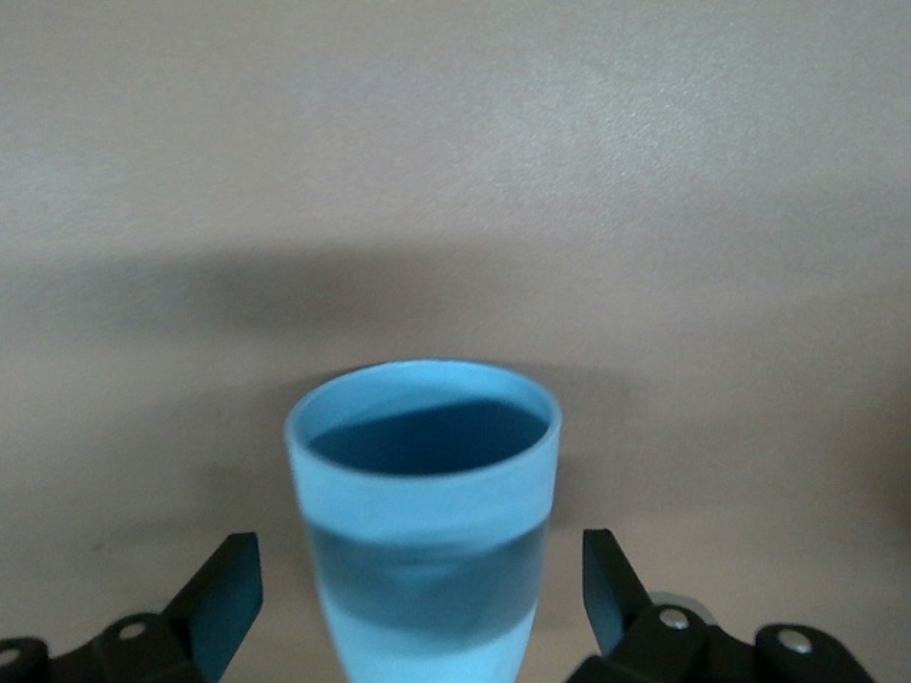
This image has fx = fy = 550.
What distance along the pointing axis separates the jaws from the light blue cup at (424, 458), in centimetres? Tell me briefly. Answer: 4.3 centimetres ahead.
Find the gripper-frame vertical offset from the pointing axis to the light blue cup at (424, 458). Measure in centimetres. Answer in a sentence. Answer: That's 1.2 centimetres up, gripper frame.
